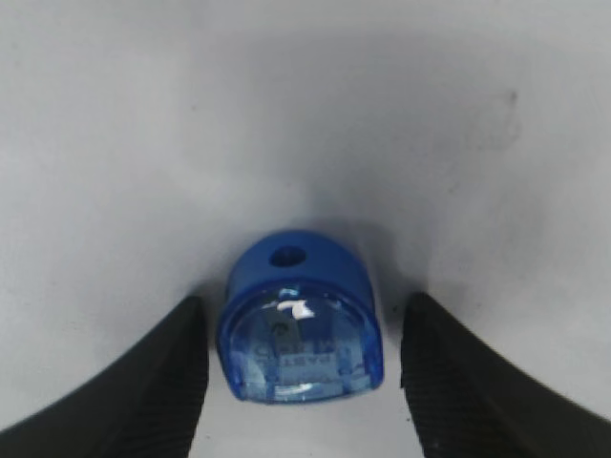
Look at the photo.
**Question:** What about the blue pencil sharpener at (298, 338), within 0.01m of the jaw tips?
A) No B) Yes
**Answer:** A) No

